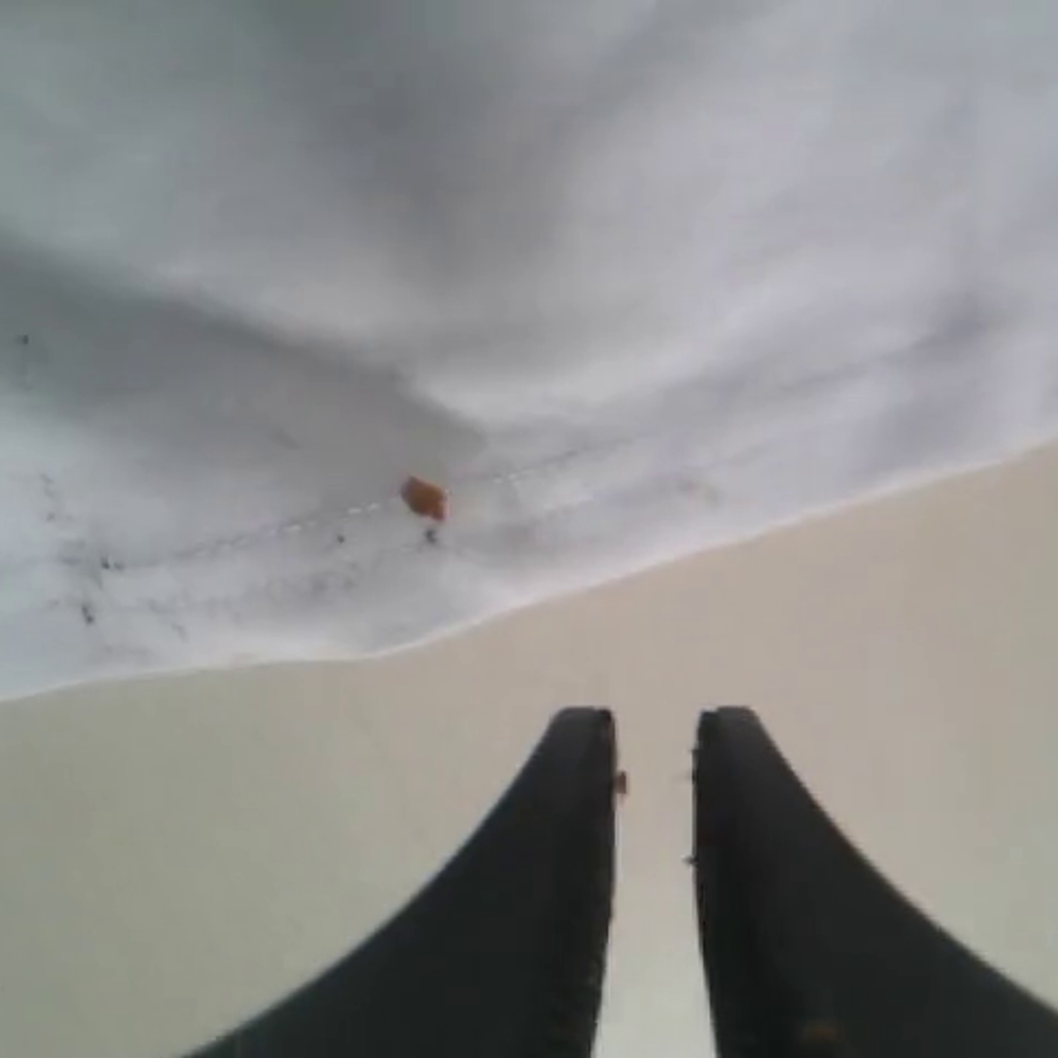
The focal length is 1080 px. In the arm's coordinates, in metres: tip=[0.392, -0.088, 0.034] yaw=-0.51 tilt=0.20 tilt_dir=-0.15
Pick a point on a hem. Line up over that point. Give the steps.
Hem: at (609, 538)
Where the gripper would land: (583, 587)
Gap right in the picture ≈ 0.005 m
Gap up in the picture ≈ 0.008 m
Picture right, in the arm's axes = (cos(yaw), sin(yaw)) = (cos(-0.51), sin(-0.51)) = (0.873, -0.488)
Picture up, in the arm's axes = (-sin(yaw), cos(yaw)) = (0.488, 0.873)
Move = gap right · picture right + gap up · picture up = 0.005 · (0.873, -0.488) + 0.008 · (0.488, 0.873) = (0.008, 0.005) m
Target = tip + move = (0.392, -0.088) + (0.008, 0.005) = (0.400, -0.083) m
Length of the move = √(0.008² + 0.005²) = 0.009 m
Already lined up (within 0.02 m)? 0.009 < 0.02, so yes
